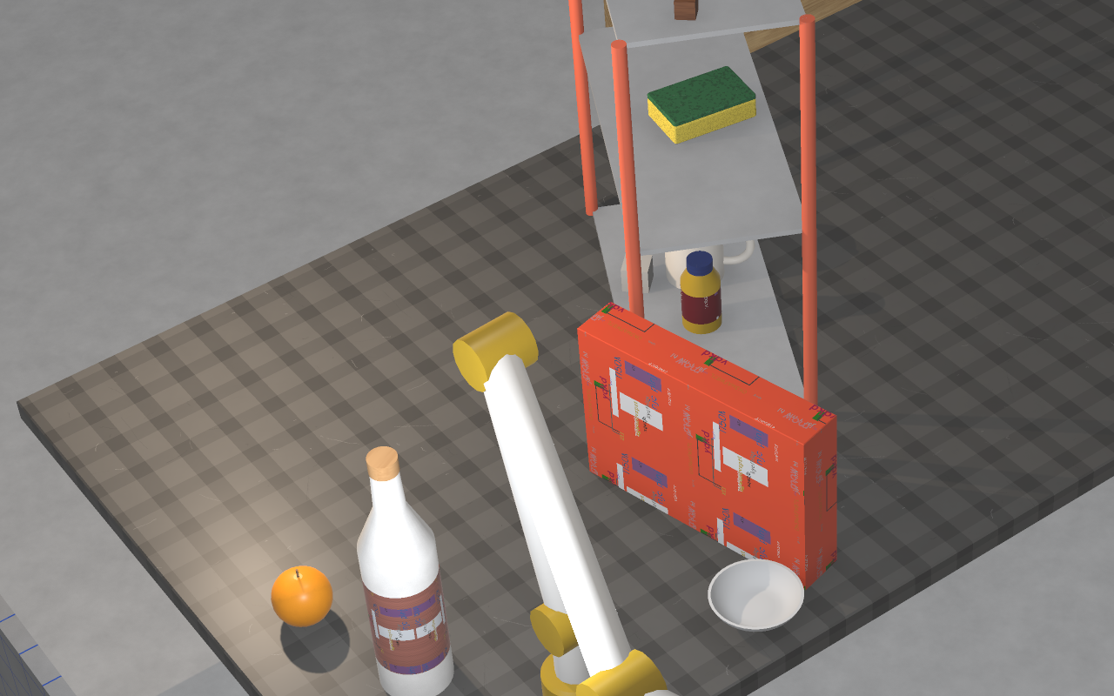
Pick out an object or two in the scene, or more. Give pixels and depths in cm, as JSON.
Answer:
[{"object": "bowl", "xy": [755, 594], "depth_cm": 262.5}, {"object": "block", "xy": [686, 10], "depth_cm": 248.8}]

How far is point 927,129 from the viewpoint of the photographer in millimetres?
3207

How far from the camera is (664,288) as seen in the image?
118.15 inches

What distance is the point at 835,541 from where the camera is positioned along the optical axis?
2.638 metres

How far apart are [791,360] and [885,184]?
0.350 metres

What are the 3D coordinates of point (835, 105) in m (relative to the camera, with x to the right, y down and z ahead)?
(0.355, -0.309, 3.259)

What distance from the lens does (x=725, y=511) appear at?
2650 millimetres

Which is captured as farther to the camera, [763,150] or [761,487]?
[763,150]

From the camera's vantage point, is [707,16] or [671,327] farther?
[671,327]

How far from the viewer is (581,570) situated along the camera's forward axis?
2.200 meters

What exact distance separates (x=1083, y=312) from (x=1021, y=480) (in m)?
0.288

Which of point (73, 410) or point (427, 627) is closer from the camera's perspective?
point (427, 627)

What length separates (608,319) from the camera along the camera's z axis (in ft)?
8.715

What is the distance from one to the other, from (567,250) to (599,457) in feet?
1.304

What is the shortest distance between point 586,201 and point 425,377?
34.0 cm

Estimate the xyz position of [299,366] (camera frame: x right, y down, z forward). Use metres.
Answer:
(-0.297, 0.022, 2.952)

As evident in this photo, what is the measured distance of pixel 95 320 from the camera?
448.7cm

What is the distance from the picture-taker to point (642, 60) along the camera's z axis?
2902 millimetres
